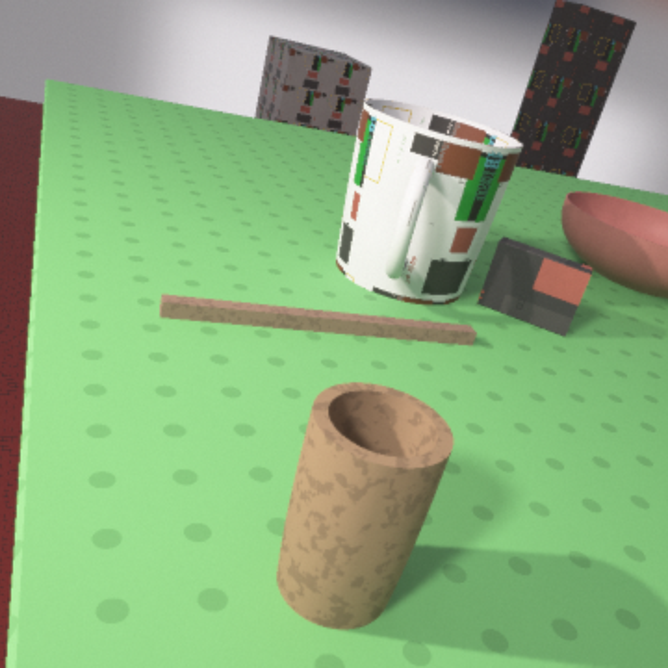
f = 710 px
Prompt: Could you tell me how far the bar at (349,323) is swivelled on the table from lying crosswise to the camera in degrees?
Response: 15

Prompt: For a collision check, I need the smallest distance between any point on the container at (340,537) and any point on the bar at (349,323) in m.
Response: 0.141

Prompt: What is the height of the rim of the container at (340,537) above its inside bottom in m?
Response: 0.053

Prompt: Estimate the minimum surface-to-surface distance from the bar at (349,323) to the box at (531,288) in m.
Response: 0.057

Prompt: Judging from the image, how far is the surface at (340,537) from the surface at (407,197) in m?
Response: 0.212

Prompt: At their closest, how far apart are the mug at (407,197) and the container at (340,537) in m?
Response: 0.167

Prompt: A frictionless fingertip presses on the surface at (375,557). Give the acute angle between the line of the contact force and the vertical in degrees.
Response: 88

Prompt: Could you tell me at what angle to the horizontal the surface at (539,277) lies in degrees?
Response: 90

